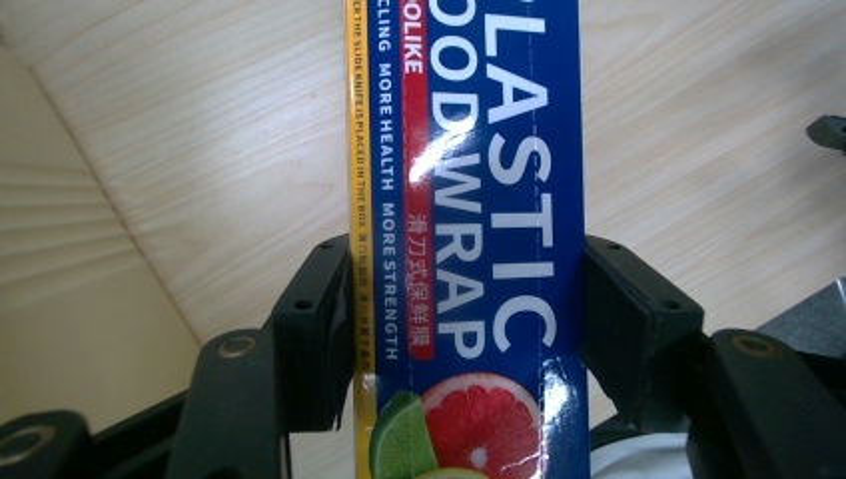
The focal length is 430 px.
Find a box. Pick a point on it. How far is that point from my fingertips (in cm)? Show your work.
Where the fingertips would meet: at (460, 268), depth ≈ 11.4 cm
Box: at (465, 104), depth ≈ 9.4 cm
Ahead = object depth - fingertip depth = 9.4 - 11.4 = -2.0 cm
Right of the fingertips ≈ 0.0 cm
Down from the fingertips ≈ -3.7 cm
Straight-line distance = √(ahead² + right² + down²) = √((-2.0)² + 0.0² + (-3.7)²) = 4.2 cm
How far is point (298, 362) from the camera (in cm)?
7.1
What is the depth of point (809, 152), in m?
0.32
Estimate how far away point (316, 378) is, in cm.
7.2
